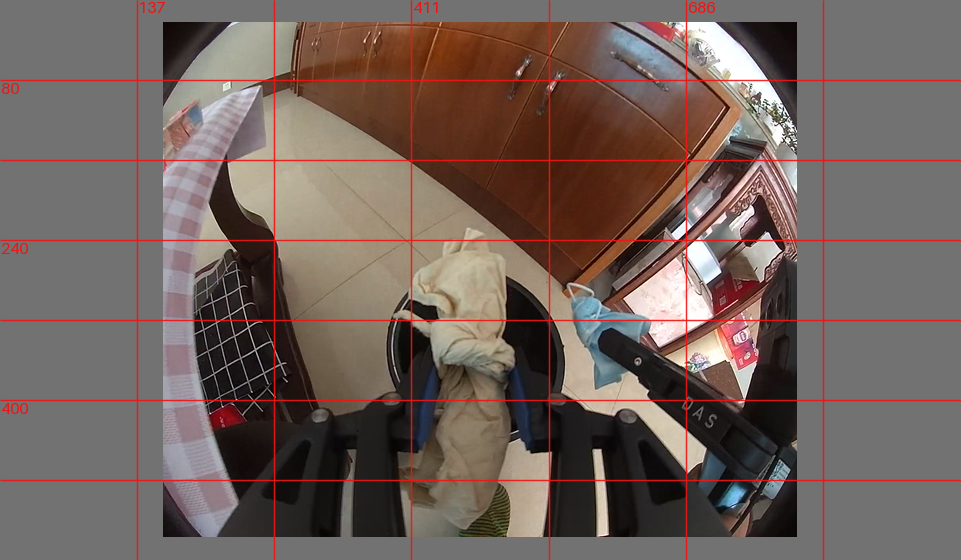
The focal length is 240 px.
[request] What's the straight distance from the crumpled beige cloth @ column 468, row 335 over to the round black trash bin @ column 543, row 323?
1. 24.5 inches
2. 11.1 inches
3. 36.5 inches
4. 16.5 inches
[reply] 2
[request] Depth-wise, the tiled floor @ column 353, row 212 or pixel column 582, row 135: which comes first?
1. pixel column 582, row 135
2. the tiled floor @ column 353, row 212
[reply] 1
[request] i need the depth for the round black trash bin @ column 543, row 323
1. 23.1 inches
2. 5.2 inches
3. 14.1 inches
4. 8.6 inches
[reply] 3
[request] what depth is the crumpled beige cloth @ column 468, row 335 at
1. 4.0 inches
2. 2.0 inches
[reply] 1
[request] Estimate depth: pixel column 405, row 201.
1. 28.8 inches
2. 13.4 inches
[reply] 1
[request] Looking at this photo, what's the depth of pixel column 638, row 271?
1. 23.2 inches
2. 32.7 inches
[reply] 1
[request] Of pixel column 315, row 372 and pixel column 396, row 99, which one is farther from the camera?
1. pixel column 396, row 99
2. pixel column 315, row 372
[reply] 1
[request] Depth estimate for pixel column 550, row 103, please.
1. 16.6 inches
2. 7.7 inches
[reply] 1
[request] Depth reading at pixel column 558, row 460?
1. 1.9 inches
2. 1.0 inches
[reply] 1
